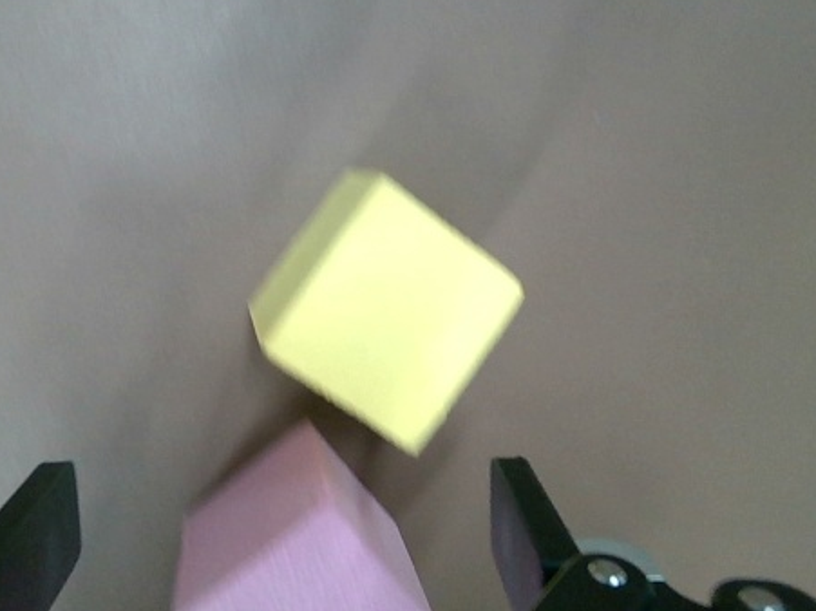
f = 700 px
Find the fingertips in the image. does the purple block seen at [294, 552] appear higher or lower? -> lower
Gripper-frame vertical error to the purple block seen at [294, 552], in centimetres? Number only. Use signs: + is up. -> -4.7
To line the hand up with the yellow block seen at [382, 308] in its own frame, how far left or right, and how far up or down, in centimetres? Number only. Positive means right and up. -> (2.6, 2.5)
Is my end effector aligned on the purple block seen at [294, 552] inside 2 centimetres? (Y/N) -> N
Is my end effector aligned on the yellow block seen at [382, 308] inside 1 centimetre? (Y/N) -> N
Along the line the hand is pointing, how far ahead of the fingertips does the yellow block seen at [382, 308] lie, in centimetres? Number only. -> 4.7
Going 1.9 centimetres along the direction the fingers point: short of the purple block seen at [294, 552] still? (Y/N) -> Y
